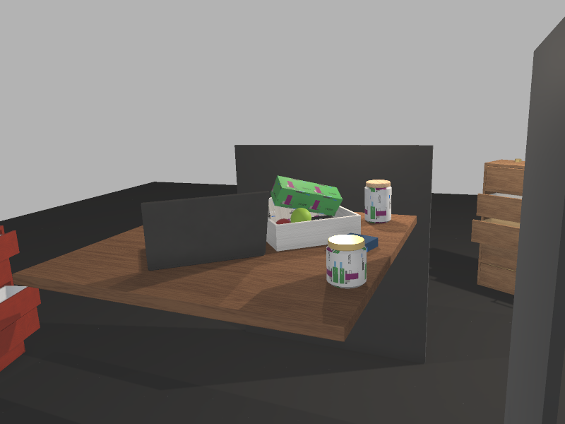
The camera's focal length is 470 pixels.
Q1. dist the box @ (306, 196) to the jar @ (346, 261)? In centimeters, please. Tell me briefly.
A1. 42 cm

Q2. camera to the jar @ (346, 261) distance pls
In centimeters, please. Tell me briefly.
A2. It's roughly 102 cm from the lens.

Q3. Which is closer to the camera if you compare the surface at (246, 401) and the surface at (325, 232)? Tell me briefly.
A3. The closer one is the surface at (325, 232).

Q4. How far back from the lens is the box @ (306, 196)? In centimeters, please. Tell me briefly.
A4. Roughly 140 cm.

